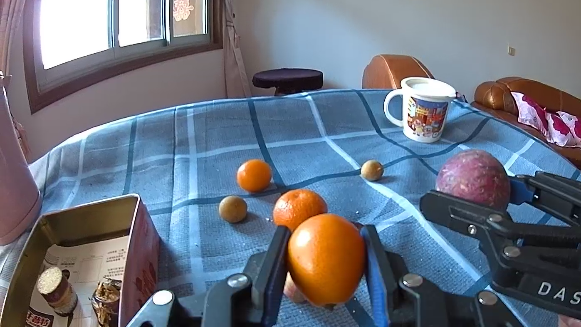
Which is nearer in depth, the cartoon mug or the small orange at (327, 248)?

the small orange

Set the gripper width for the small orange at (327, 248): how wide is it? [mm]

about 31 mm

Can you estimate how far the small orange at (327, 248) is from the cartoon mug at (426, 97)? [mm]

about 350 mm

